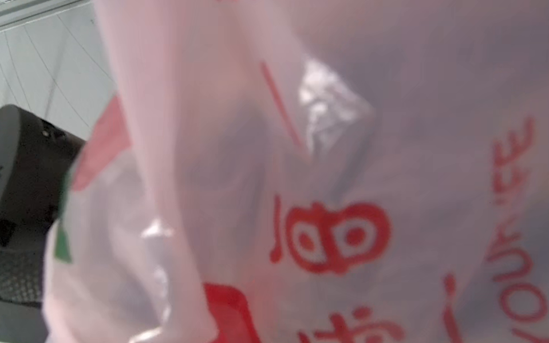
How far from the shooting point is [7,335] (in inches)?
5.00

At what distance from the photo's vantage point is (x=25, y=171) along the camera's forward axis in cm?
10.6

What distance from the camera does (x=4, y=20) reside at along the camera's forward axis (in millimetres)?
630

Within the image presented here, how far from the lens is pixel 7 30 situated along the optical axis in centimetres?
64.5

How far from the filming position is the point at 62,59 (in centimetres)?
67.9
